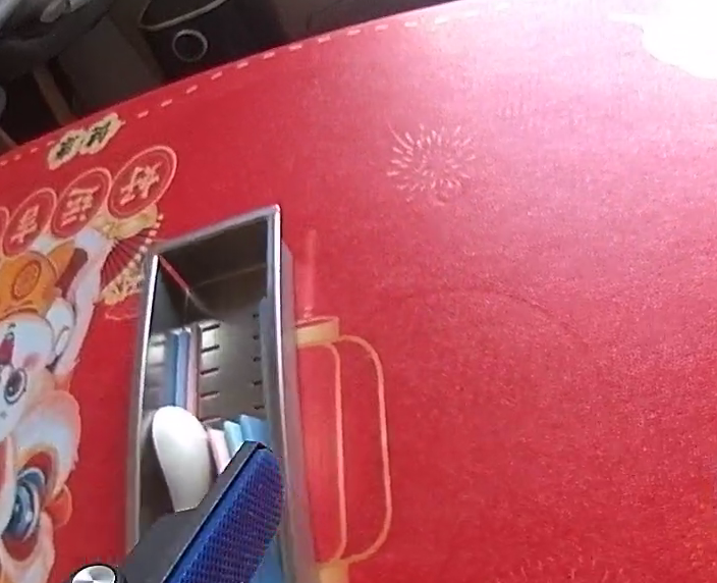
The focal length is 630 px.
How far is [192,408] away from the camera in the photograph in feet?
1.22

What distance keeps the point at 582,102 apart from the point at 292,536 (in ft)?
1.11

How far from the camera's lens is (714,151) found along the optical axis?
35.0 cm

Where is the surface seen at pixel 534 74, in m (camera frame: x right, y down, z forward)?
(0.127, -0.164, 0.442)

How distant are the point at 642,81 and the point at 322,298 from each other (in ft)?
0.90

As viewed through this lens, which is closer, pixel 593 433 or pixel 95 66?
pixel 593 433

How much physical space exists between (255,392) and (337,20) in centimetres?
103.3

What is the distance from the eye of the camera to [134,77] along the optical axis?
4.347 ft

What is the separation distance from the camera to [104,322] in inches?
17.38

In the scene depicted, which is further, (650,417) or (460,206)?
(460,206)

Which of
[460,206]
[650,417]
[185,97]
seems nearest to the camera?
[650,417]

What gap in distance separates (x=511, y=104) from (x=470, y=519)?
29.1 cm

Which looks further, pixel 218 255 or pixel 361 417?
pixel 218 255

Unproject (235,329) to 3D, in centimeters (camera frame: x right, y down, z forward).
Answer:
(-7.8, 2.4, 39.4)

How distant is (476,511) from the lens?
0.28 meters

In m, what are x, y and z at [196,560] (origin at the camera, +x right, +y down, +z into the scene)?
(-0.026, 0.040, 0.088)

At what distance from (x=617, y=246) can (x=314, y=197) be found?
20.9 centimetres

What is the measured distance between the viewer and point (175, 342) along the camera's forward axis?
15.44 inches

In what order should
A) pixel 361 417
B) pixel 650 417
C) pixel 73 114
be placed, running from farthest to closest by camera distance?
1. pixel 73 114
2. pixel 361 417
3. pixel 650 417

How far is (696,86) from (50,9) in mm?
1072

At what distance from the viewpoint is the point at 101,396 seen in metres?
0.40

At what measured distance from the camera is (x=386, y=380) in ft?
1.11

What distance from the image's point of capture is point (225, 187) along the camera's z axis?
47.9cm
